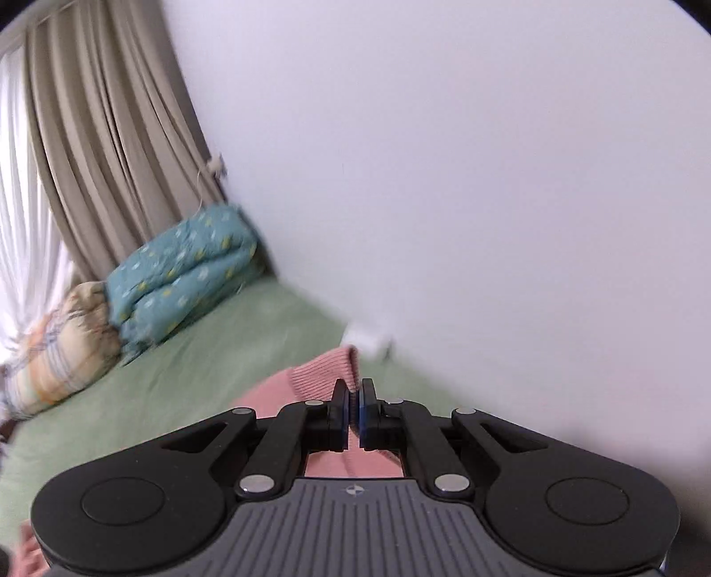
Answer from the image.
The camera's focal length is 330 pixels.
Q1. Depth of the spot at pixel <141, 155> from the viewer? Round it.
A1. 121 centimetres, roughly.

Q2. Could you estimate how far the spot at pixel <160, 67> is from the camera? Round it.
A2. Estimated at 109 centimetres.

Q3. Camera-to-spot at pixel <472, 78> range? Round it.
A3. The depth is 18 centimetres.

